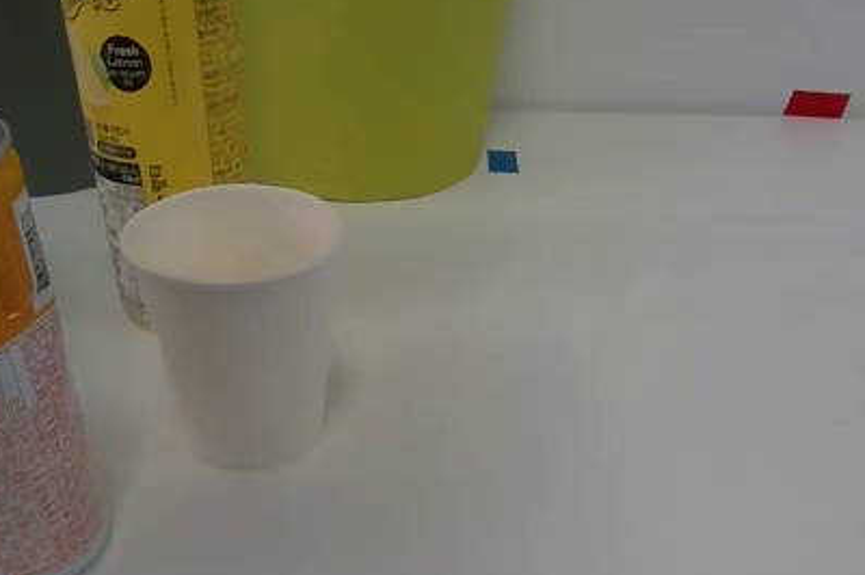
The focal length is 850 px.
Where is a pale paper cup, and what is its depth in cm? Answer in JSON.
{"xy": [238, 305], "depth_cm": 25.1}
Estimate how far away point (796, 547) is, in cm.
28.1
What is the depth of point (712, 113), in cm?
62.9
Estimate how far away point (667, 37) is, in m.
0.596
